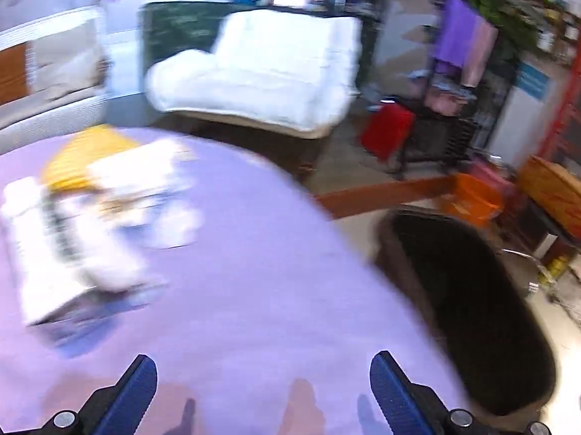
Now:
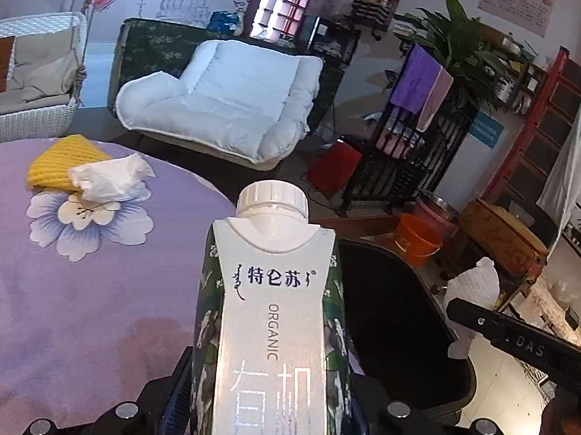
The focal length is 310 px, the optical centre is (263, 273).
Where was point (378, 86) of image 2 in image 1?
[417, 42]
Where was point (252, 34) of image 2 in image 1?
[277, 2]
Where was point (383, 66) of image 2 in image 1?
[419, 21]
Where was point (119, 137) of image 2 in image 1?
[157, 121]
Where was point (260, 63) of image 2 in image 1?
[293, 30]
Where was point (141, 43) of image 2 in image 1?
[164, 26]
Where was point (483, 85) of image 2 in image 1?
[523, 34]
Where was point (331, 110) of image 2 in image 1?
[372, 70]
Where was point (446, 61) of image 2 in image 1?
[482, 12]
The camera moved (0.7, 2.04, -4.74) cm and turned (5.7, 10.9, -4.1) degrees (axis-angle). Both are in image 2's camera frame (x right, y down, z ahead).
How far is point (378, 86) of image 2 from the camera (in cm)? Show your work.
In image 1: (417, 42)
Lens distortion: too large to triangulate
Depth ≈ 214.3 cm
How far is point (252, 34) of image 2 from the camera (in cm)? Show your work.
In image 1: (277, 2)
Lens distortion: too large to triangulate
Depth ≈ 202.5 cm
